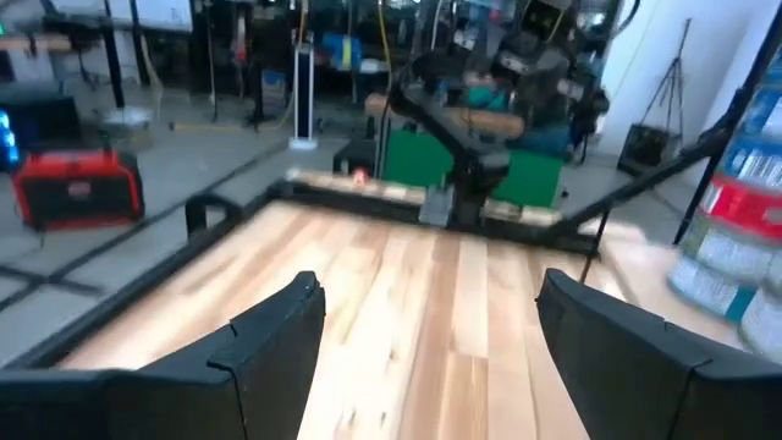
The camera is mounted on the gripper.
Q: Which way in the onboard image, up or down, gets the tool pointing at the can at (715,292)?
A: down
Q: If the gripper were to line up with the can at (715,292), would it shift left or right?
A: right
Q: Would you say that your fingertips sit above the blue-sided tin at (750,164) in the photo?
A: no
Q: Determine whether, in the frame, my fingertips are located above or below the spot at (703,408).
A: above
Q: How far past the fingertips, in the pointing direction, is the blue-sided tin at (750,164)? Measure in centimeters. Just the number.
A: 17.4
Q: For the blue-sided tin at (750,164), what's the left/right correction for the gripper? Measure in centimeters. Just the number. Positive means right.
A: 23.6
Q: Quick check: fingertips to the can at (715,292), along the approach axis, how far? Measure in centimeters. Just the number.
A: 16.6
